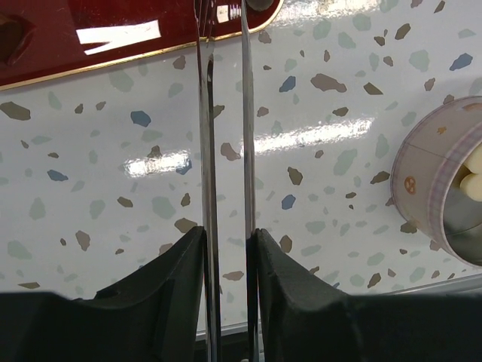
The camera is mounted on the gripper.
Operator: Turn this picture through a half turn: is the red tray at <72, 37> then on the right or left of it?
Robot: right
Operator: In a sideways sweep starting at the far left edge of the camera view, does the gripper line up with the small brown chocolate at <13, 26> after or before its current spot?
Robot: before
